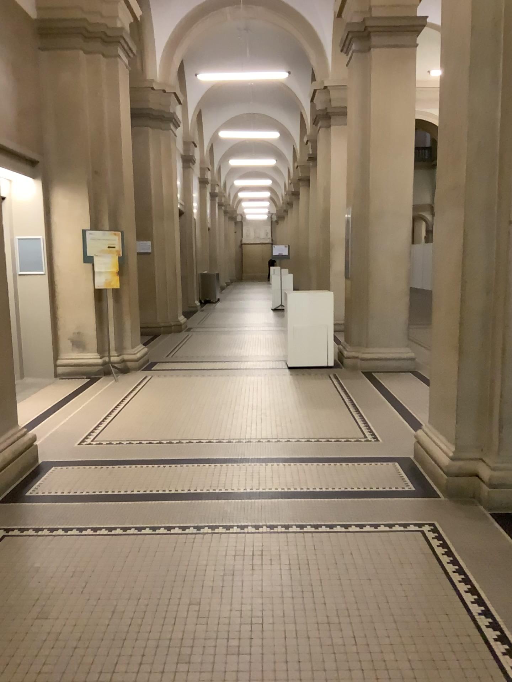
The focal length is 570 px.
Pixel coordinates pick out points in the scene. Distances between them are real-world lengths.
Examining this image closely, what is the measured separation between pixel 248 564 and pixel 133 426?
243cm

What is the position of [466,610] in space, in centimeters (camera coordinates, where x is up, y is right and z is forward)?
(-111, 86, 233)

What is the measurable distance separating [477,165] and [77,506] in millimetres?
3047

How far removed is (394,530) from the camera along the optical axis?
3031 mm

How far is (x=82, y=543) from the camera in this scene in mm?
2930

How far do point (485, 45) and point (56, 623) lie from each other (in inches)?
142

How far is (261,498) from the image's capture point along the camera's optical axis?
347 cm

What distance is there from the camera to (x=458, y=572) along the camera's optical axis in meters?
2.60

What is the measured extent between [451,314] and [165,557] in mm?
2158

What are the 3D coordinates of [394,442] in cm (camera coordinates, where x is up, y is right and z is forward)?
(-81, 107, 446)

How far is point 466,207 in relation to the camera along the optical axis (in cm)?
333

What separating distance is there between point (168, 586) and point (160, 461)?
1.60 meters

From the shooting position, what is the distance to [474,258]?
331cm

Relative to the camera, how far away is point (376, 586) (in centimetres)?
252

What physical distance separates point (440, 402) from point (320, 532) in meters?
1.34

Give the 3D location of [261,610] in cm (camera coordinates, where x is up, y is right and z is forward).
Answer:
(-112, 2, 236)

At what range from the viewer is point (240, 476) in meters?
3.81

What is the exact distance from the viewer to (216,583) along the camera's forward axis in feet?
8.40
